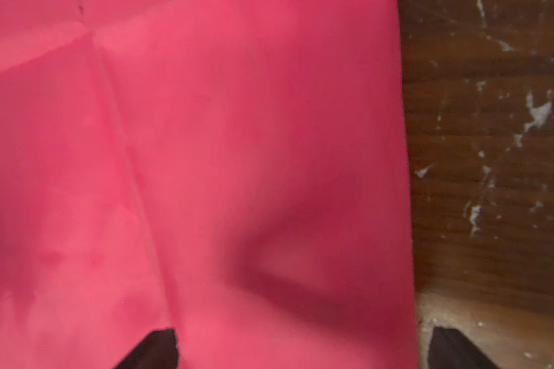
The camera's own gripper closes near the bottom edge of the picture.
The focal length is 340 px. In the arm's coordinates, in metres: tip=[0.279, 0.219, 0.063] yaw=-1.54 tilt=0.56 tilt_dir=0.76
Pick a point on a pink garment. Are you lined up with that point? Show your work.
Pink garment: at (147, 91)
Going straight down, the gripper lands at: (316, 322)
Error right in the picture ≈ -0.052 m
Error up in the picture ≈ 0.069 m
Picture right, in the arm's axes = (cos(yaw), sin(yaw)) = (cos(-1.54), sin(-1.54)) = (0.031, -1.000)
Picture up, in the arm's axes = (-sin(yaw), cos(yaw)) = (1.000, 0.031)
Move = error right × picture right + error up × picture up = -0.052 × (0.031, -1.000) + 0.069 × (1.000, 0.031) = (0.067, 0.054) m
New position = tip + move = (0.279, 0.219) + (0.067, 0.054) = (0.346, 0.273) m
Distance to move = √(0.067² + 0.054²) = 0.086 m
Lined up (within 0.02 m)? 0.086 ≥ 0.02, so no
